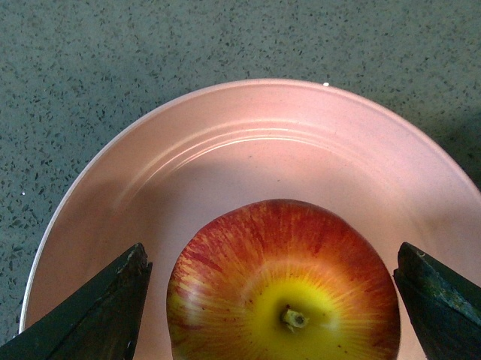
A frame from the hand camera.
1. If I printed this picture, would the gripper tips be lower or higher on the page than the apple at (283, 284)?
Higher.
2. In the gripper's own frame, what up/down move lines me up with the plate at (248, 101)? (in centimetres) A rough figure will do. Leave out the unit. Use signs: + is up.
3
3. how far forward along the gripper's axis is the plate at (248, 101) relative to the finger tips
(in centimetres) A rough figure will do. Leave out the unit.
8
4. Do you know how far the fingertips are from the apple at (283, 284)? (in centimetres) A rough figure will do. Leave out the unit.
2
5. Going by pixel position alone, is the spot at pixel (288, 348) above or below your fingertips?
Below.
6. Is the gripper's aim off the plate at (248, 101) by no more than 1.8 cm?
No.
